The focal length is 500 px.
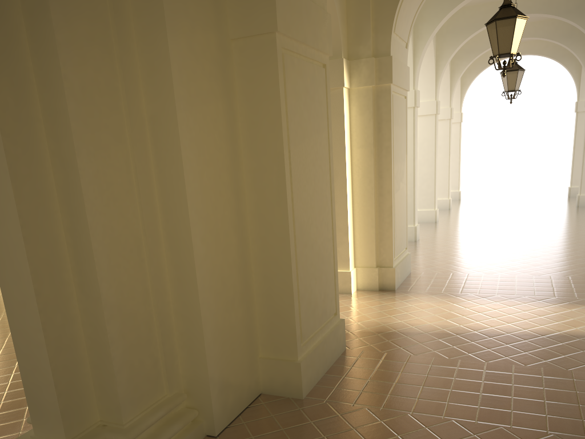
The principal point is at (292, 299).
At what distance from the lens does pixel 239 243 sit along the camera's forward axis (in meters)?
4.95

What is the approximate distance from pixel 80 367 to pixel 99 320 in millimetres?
425

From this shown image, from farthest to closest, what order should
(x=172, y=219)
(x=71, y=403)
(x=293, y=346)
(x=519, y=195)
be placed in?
1. (x=519, y=195)
2. (x=293, y=346)
3. (x=172, y=219)
4. (x=71, y=403)

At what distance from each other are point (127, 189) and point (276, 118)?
1.58 metres

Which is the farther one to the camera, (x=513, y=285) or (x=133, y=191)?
(x=513, y=285)

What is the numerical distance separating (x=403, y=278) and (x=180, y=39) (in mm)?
6870

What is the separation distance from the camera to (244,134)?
484 centimetres

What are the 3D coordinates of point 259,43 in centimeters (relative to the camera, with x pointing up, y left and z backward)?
(232, 30, -453)

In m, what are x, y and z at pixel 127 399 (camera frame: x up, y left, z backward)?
(-0.82, 1.35, -4.09)

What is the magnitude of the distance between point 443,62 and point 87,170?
15.5 metres

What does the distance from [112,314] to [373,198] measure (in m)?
6.10

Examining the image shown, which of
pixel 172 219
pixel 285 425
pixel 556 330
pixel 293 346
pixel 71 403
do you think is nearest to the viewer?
pixel 71 403

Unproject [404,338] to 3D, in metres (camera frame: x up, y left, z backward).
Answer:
(-0.54, -1.54, -6.88)

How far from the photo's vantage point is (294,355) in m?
5.30

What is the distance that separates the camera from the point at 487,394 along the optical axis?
17.0 feet

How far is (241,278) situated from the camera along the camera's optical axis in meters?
5.02

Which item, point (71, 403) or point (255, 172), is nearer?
point (71, 403)

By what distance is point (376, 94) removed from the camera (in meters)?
8.52

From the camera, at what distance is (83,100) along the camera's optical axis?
3521mm

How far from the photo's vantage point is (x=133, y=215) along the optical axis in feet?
13.3

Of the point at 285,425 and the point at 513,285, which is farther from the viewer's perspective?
the point at 513,285

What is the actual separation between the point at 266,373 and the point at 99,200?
2.60m

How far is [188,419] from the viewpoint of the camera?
4.57m
